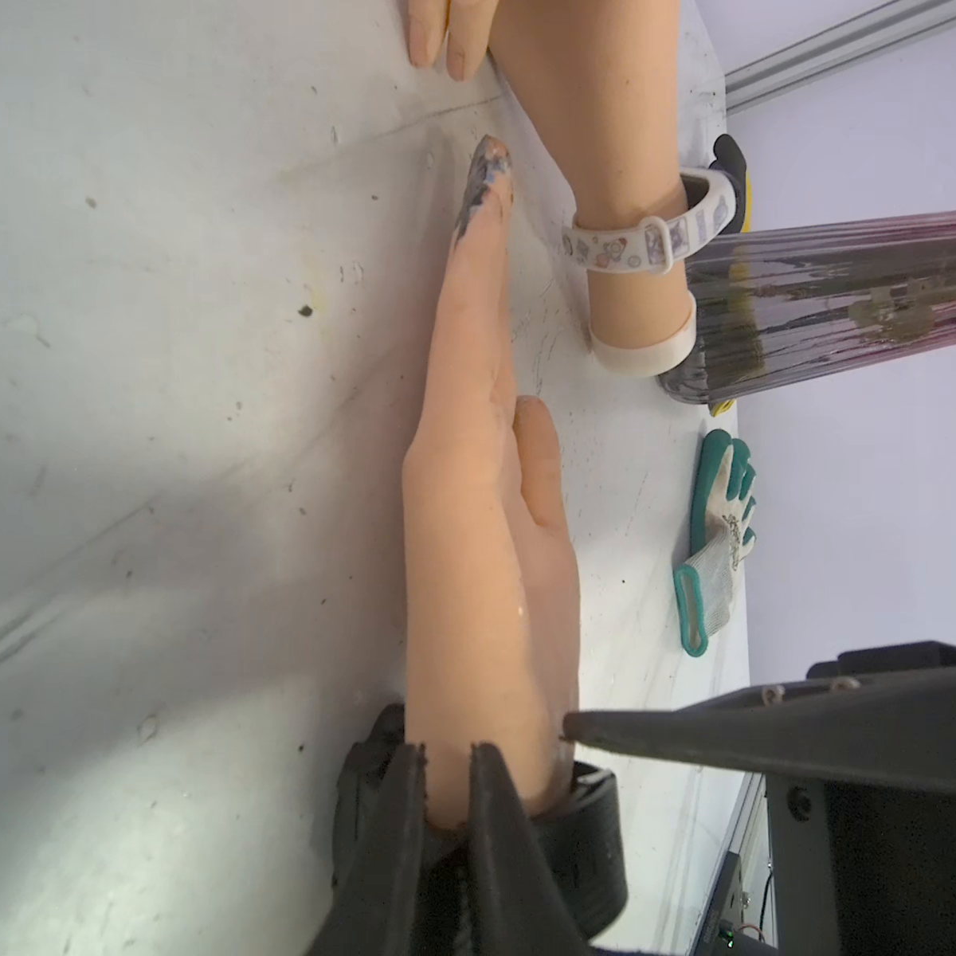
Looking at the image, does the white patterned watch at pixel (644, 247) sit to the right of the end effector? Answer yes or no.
Yes
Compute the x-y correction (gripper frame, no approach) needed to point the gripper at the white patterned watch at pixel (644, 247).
Right: 71 mm / up: 67 mm
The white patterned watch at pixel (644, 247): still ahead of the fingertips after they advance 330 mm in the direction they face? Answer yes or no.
No
